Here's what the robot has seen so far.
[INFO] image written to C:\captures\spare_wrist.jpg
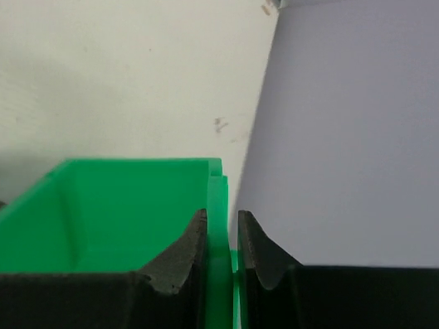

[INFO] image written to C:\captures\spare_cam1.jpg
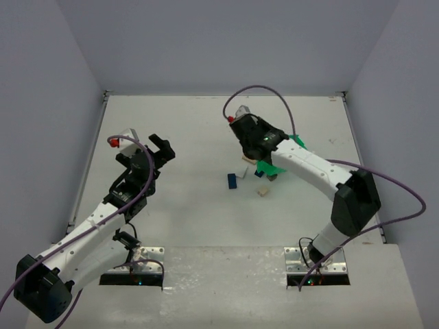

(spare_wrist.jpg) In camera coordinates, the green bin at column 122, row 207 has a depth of 24.0 centimetres.
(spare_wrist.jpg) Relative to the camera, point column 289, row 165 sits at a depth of 58.0 centimetres.
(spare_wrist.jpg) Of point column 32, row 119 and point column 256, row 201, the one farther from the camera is point column 256, row 201.
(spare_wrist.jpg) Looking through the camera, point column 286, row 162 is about 58.3 centimetres away.
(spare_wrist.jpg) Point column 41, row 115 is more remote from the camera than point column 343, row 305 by 25.1 centimetres.
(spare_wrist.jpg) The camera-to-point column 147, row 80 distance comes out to 37.3 centimetres.
